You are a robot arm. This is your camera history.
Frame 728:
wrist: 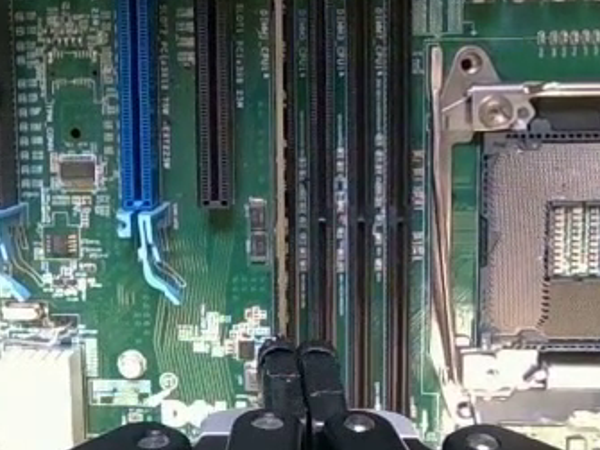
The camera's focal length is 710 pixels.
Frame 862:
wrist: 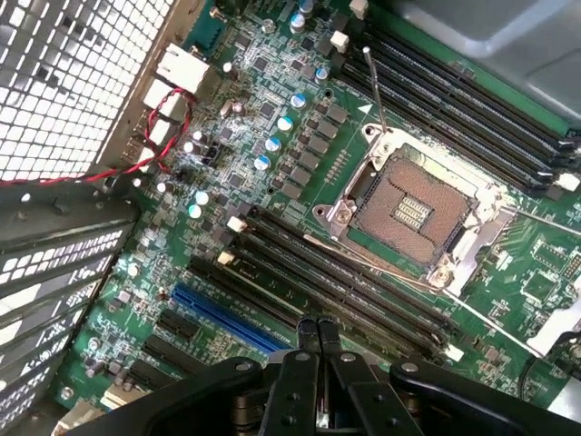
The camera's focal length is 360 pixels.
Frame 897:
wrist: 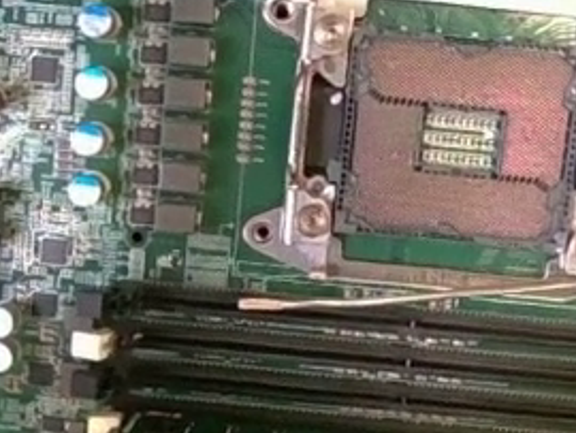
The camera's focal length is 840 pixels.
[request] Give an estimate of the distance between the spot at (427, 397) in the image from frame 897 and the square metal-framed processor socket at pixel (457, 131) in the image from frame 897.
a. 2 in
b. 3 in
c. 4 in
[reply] b
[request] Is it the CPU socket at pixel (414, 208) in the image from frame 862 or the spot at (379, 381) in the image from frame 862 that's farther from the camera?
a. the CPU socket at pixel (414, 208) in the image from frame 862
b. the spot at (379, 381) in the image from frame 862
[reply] a
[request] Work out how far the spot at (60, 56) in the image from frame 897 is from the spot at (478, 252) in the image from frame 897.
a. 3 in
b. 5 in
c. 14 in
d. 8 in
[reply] b
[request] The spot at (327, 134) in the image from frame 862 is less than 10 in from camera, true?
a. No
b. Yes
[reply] b
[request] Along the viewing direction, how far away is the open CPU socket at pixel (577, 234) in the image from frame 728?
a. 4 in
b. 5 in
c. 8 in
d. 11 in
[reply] c
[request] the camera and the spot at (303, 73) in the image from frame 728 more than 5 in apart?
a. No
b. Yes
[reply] b
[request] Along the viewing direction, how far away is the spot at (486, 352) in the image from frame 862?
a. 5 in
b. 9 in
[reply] b
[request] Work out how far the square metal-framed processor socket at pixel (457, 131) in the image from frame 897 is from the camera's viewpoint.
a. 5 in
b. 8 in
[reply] b
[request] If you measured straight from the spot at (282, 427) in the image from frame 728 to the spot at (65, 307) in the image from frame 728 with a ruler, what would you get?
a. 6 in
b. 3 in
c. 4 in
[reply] c
